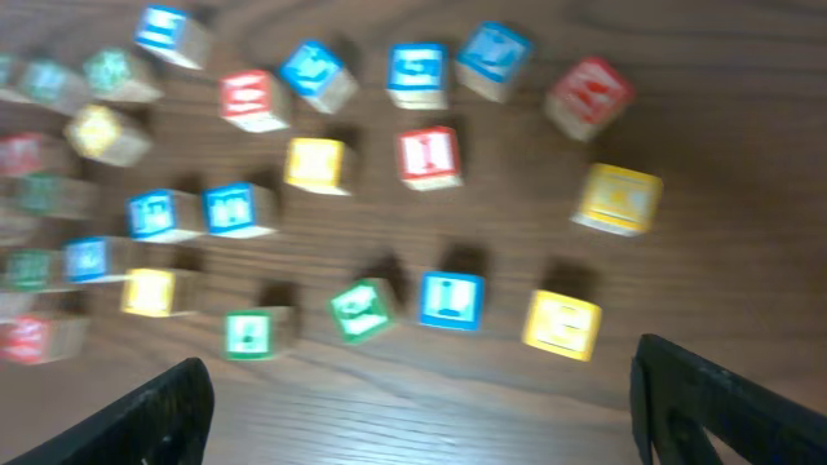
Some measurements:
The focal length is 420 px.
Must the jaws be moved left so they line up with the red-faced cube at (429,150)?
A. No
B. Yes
A
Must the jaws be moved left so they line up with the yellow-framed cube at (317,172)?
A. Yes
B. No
A
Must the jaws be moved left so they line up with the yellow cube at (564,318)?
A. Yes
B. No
B
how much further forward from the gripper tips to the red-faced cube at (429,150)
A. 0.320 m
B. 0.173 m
B
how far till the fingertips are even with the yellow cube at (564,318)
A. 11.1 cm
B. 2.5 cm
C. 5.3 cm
A
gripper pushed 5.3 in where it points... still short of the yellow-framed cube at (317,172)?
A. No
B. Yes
B
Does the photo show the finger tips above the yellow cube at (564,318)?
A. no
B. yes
A
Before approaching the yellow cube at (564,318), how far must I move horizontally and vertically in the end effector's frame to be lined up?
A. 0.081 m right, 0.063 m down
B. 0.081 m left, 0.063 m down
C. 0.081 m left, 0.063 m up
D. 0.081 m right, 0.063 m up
A
